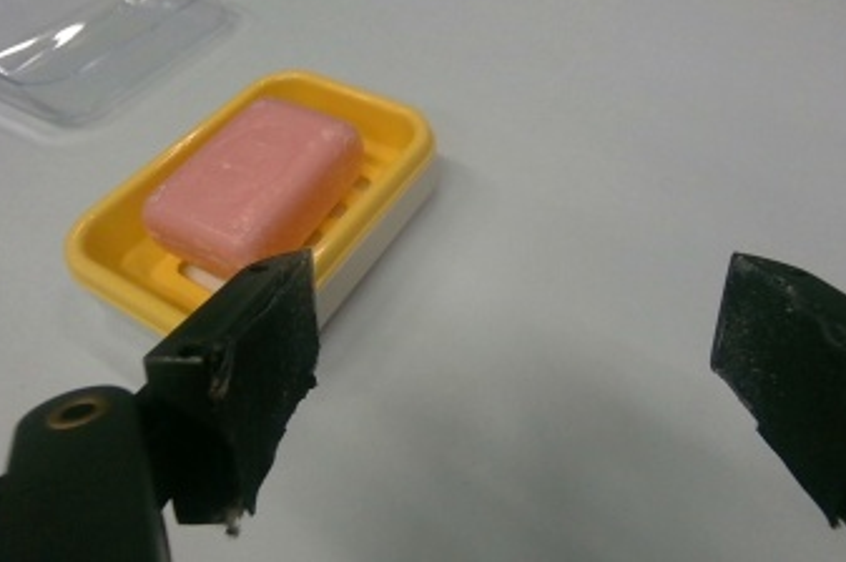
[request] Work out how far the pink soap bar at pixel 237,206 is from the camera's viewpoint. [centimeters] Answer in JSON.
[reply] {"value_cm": 19.1}
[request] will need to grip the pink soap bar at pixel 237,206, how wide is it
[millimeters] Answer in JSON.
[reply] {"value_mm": 77}
